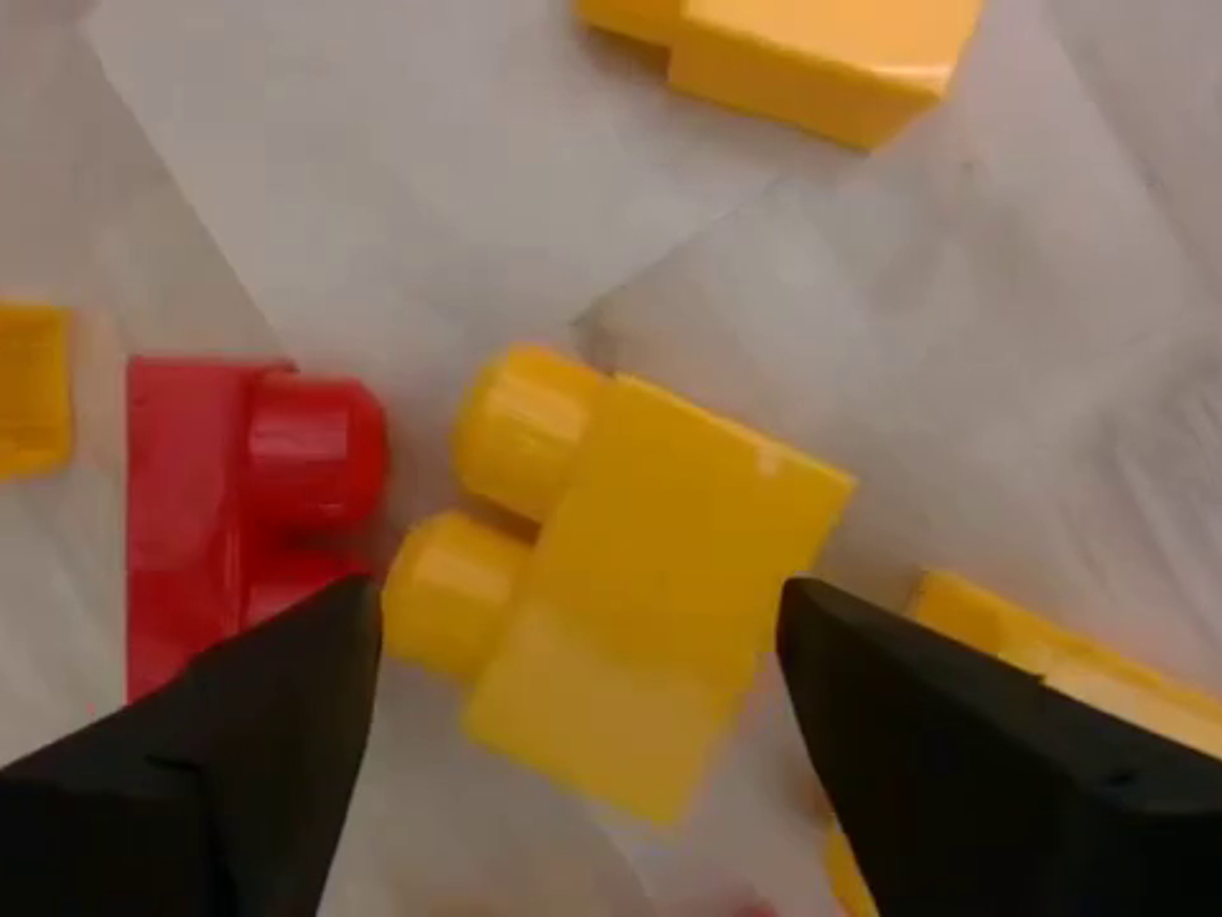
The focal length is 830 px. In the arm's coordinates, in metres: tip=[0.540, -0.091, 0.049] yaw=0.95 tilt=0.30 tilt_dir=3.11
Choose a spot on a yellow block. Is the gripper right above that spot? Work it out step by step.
Yellow block: at (637, 599)
Spot straight below the gripper: (600, 573)
Error right in the image ≈ 0.005 m
Error up in the image ≈ -0.004 m
Image right, in the arm's axes = (cos(yaw), sin(yaw)) = (cos(0.95), sin(0.95)) = (0.582, 0.813)
Image up, in the arm's axes = (-sin(yaw), cos(yaw)) = (-0.813, 0.582)
Move = error right × image right + error up × image up = 0.005 × (0.582, 0.813) + (-0.004) × (-0.813, 0.582) = (0.006, 0.002) m
Target = tip + move = (0.540, -0.091) + (0.006, 0.002) = (0.546, -0.089) m
Distance to move = √(0.006² + 0.002²) = 0.006 m
Lined up (within 0.02 m)? 0.006 < 0.02, so yes
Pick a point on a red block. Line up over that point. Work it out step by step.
Red block: at (243, 497)
Spot straight below the gripper: (600, 573)
Error right in the image ≈ -0.059 m
Error up in the image ≈ 0.010 m
Image right, in the arm's axes = (cos(yaw), sin(yaw)) = (cos(0.95), sin(0.95)) = (0.582, 0.813)
Image up, in the arm's axes = (-sin(yaw), cos(yaw)) = (-0.813, 0.582)
Move = error right × image right + error up × image up = -0.059 × (0.582, 0.813) + 0.010 × (-0.813, 0.582) = (-0.042, -0.042) m
Target = tip + move = (0.540, -0.091) + (-0.042, -0.042) = (0.498, -0.133) m
Distance to move = √((-0.042)² + (-0.042)²) = 0.059 m
Lined up to begin with (within 0.02 m)? 0.059 ≥ 0.02, so no
